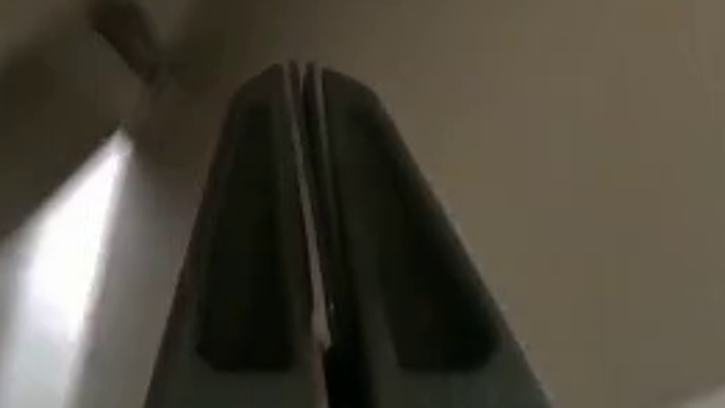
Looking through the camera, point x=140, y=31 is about 60 centimeters away.
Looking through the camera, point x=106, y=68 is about 63 centimeters away.
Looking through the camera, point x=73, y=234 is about 74 centimeters away.
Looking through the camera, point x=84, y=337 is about 72 centimeters away.
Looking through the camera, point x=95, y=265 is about 74 centimeters away.
